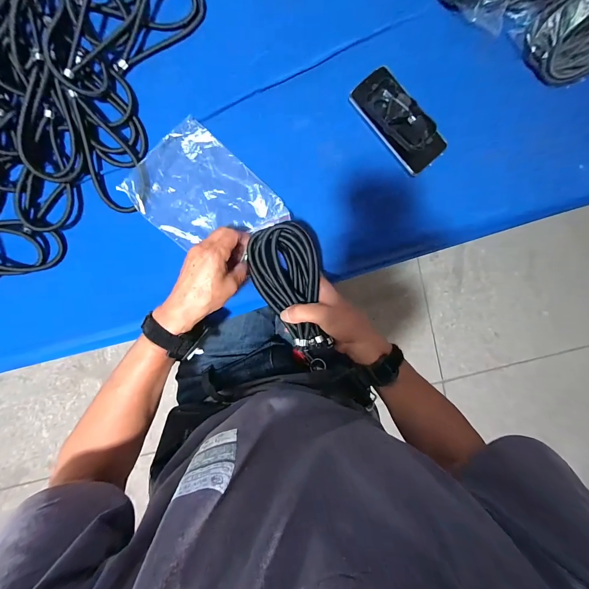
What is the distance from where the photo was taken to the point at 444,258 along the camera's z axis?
1.196 meters

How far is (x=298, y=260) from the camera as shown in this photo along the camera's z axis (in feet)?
1.257

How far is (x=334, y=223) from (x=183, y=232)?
0.790 ft

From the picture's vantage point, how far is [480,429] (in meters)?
1.254

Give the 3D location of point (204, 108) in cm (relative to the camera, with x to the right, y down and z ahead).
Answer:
(-13.8, -28.6, 43.5)

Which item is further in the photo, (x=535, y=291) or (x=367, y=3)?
(x=535, y=291)

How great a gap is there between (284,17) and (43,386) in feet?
4.527

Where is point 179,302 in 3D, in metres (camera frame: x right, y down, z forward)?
(-0.143, 0.010, 0.351)

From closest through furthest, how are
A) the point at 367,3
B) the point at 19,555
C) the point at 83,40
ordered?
1. the point at 19,555
2. the point at 83,40
3. the point at 367,3

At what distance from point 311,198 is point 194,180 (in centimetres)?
18.8

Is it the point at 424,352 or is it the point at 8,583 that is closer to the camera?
the point at 8,583

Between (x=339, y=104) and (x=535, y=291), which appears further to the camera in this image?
(x=535, y=291)

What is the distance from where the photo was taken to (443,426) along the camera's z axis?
383 mm

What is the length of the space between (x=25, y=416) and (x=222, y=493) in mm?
1342

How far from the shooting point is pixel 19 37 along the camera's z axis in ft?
1.261

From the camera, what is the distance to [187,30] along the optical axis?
1.377ft

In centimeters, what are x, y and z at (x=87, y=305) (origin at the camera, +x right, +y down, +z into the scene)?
(-55.2, 2.9, 75.3)

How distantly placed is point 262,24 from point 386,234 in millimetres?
373

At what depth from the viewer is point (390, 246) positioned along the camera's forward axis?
1.596 ft

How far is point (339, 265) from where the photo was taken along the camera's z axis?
0.480 m

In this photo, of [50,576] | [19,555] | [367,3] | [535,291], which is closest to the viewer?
[50,576]

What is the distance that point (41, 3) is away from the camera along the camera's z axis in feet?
1.279

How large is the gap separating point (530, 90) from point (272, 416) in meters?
0.642
